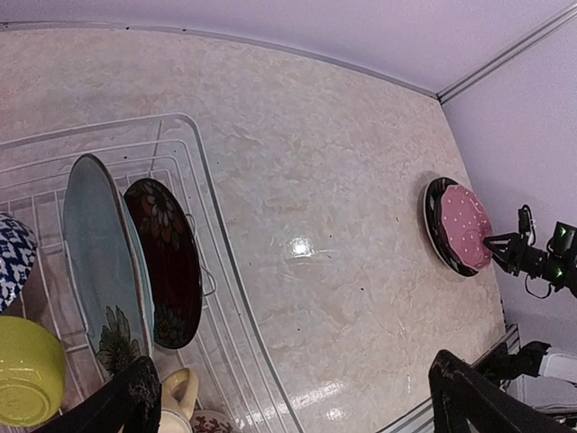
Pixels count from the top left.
depth relative to the camera, the dark red plate at (165, 234) vs the round ceramic bowl at (32, 373): farther or closer? Return JSON. Answer: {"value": "farther"}
To reach the round ceramic bowl at (32, 373), does the dark red plate at (165, 234) need to go left or right, judging by the image? Return JSON. Answer: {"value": "left"}
Which vertical image direction should the gripper follow to line up with the round ceramic bowl at (32, 373)? Return JSON. Answer: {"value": "down"}
Ignoring horizontal offset, is the round ceramic bowl at (32, 373) down or up from the dark red plate at (165, 234) in the frame? Return JSON. Answer: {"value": "down"}
